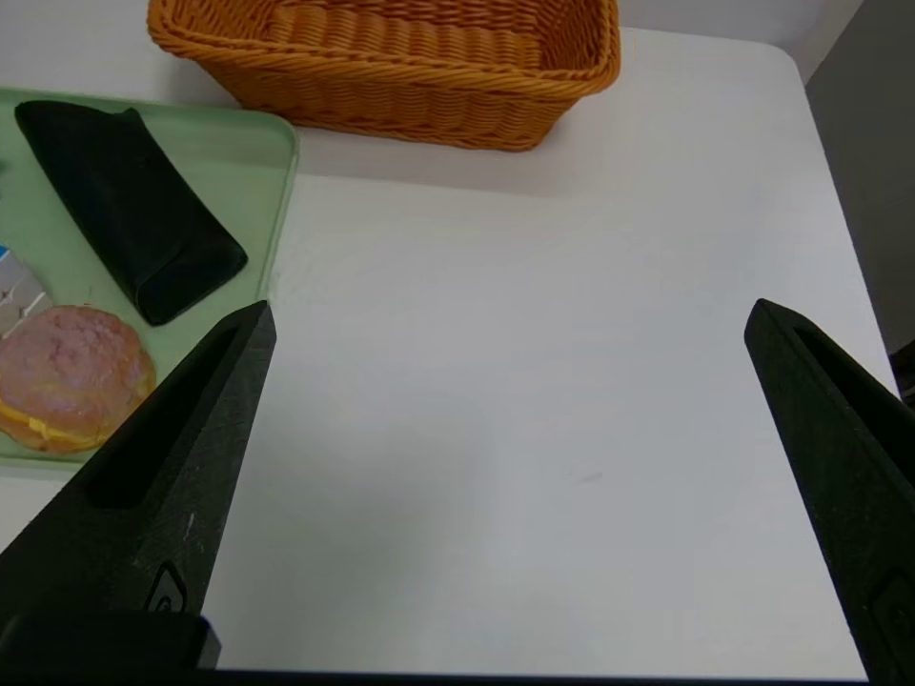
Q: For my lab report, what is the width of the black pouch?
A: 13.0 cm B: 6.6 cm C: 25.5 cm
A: B
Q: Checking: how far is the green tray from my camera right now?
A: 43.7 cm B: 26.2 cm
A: A
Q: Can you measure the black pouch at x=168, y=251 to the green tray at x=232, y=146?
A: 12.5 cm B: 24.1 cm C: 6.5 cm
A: A
